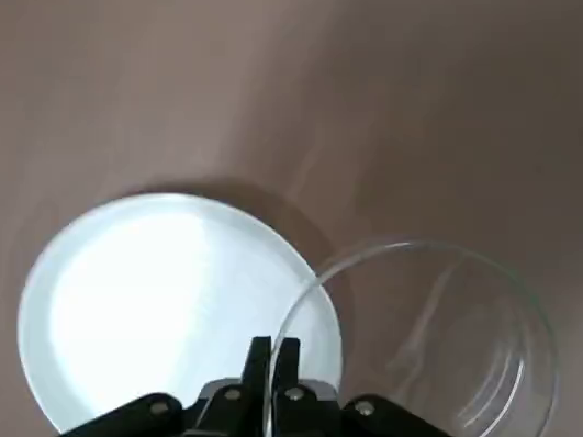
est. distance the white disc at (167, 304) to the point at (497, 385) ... 211 mm.
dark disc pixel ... No dark disc visible.
